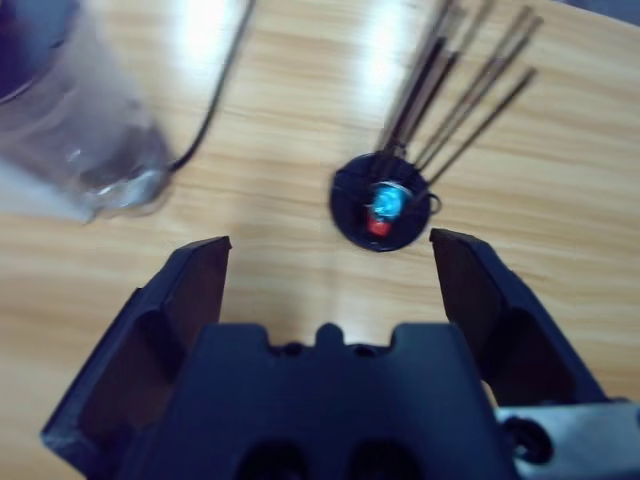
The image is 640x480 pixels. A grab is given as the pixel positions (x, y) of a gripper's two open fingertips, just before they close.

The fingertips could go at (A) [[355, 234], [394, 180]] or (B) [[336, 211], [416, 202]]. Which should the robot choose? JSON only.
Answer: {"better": "A", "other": "off_balance"}

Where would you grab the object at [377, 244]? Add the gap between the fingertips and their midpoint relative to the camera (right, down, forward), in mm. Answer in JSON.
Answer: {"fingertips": [[397, 99], [416, 114]], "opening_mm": 23, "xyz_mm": [73, -137, 277]}

